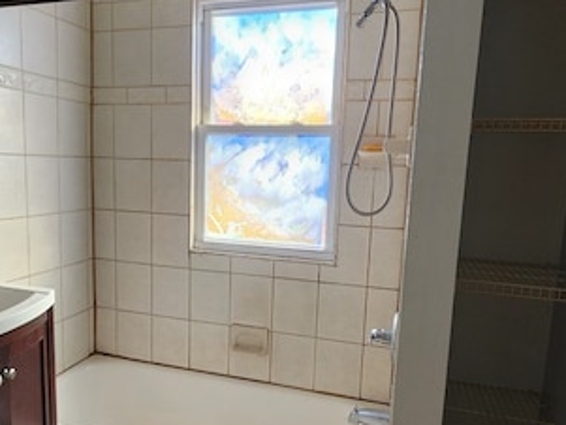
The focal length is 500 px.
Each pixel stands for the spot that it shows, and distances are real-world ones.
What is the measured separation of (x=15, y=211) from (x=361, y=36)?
158 centimetres

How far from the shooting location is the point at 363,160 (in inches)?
81.3

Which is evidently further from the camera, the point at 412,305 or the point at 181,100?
the point at 181,100

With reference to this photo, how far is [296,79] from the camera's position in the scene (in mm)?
2217

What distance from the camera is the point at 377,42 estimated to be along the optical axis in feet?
6.77

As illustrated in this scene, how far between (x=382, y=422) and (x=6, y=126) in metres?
1.74

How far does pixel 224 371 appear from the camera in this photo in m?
2.35

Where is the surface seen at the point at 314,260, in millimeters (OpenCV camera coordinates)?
(129, 219, 2209)

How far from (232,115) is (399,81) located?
2.45ft

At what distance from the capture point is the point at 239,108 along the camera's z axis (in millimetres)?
2297

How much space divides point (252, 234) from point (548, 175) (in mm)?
1206

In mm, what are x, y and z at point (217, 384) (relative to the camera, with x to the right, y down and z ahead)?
(-326, 829, 2312)

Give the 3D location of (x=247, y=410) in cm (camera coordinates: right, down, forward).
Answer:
(-18, 92, 224)

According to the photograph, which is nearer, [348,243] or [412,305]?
[412,305]

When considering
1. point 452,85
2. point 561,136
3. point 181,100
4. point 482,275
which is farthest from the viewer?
point 181,100

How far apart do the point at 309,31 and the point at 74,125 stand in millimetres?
1150

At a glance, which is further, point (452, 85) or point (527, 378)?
point (527, 378)

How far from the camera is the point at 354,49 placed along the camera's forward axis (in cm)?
210

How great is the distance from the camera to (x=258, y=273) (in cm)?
228

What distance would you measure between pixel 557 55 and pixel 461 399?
125cm

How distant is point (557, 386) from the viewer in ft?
5.67

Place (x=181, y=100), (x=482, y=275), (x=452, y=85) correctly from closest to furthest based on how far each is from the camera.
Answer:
(x=452, y=85), (x=482, y=275), (x=181, y=100)

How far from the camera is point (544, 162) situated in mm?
1865
